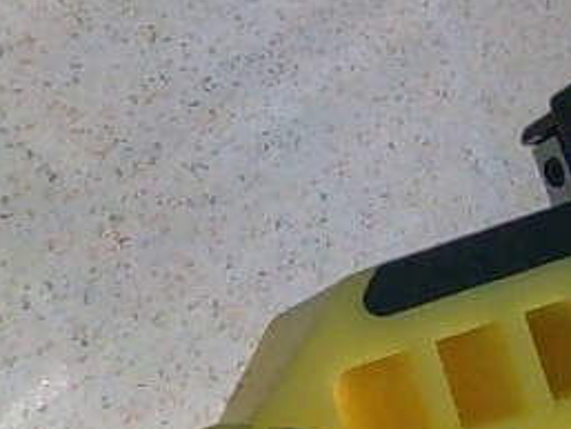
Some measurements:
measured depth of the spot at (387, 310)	10.3 cm
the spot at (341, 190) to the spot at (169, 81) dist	10.5 cm
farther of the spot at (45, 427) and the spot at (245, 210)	the spot at (245, 210)
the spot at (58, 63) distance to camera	28.5 cm
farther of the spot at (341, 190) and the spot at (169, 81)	the spot at (341, 190)
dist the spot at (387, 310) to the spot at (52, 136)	20.7 cm
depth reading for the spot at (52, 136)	28.6 cm
